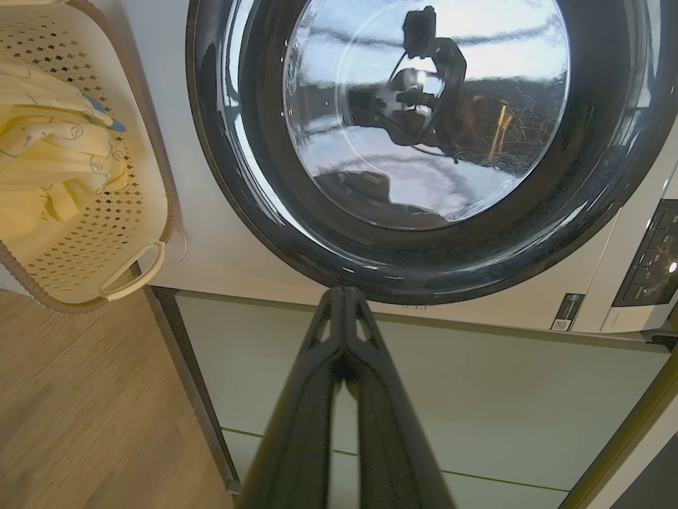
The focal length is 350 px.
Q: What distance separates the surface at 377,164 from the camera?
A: 421 millimetres
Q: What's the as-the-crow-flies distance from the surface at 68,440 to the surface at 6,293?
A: 258 millimetres
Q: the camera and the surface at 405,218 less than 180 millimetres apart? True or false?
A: false
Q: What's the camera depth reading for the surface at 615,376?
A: 478 millimetres
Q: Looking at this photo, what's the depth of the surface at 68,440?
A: 519 millimetres
